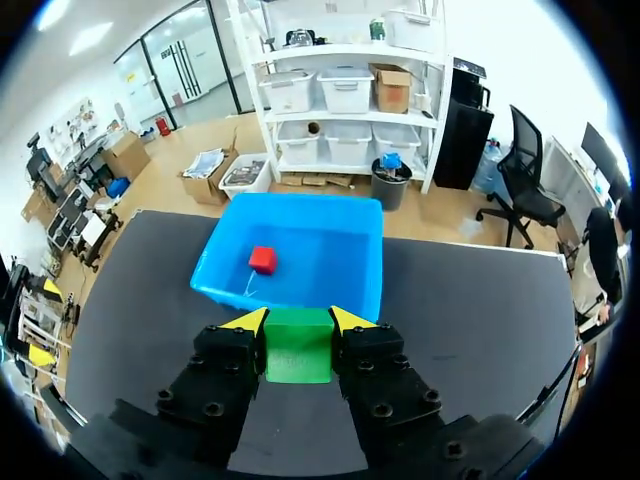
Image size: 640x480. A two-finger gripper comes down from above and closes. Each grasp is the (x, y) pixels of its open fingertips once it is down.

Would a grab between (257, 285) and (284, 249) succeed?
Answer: Yes

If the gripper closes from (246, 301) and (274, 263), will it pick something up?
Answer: No

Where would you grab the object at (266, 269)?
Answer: [[247, 260], [286, 267]]

